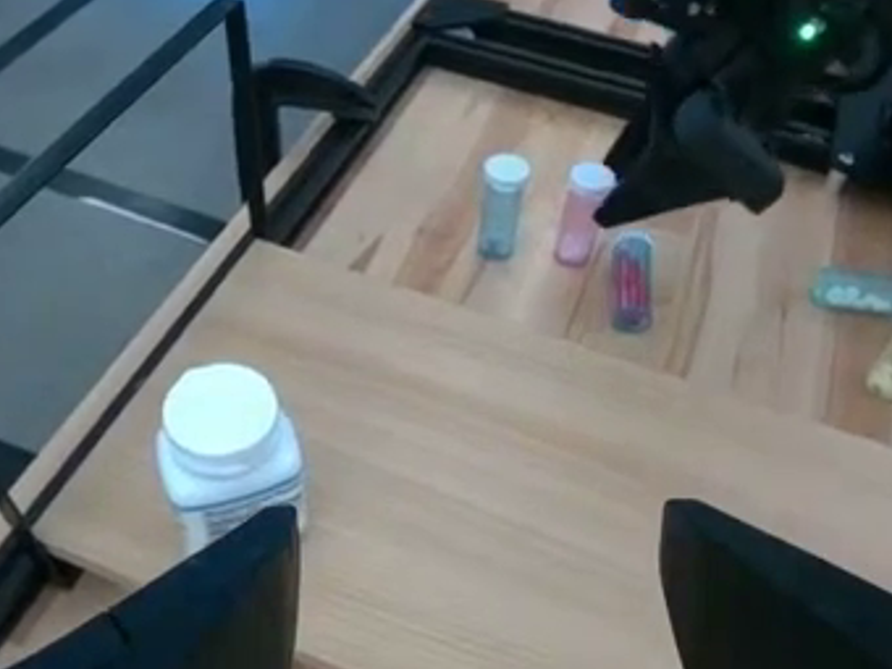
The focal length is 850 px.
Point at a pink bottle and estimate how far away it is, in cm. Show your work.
Position in the image: (588, 177)
Opposite edges: (575, 265), (595, 164)
Size in pixels = √((595 - 575)² + (265 - 164)²) = 103 px
Physical size ≈ 6.3 cm
Depth = focal length × physical size / size in pixels = 850 × 6.3 / 103 = 52.0 cm
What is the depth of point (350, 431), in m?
0.39
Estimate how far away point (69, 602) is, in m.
0.38
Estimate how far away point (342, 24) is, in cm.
227.9
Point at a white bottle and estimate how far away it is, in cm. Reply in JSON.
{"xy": [226, 447], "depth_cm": 27.9}
